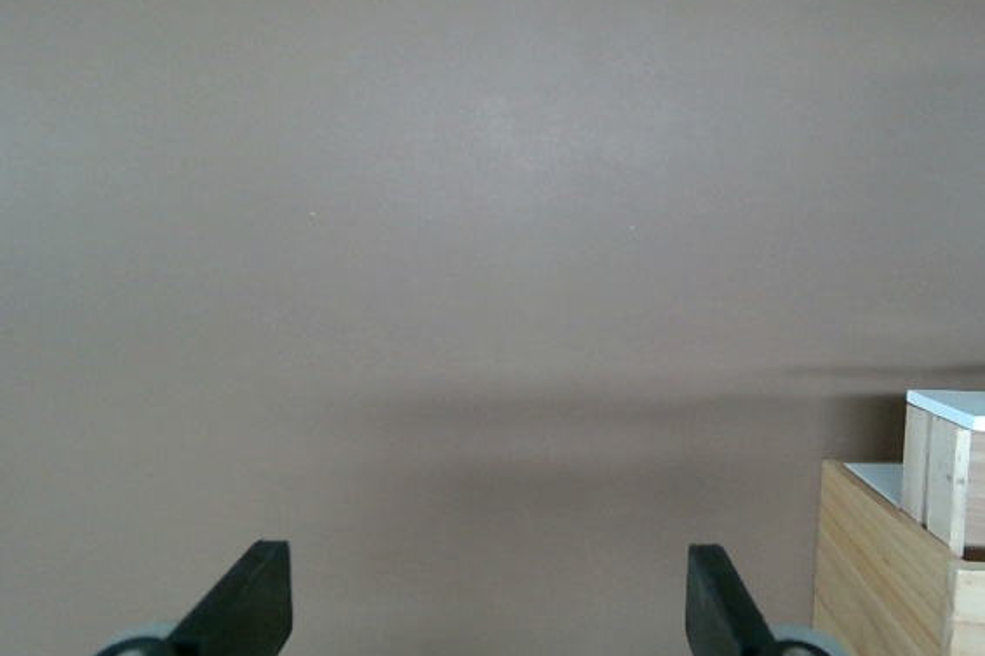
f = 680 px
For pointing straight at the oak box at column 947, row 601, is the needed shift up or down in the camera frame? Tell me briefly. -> Down, in the image.
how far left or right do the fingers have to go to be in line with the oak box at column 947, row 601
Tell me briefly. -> Maybe 0.259 m to the right.
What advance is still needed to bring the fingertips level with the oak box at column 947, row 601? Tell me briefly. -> 0.228 m forward.
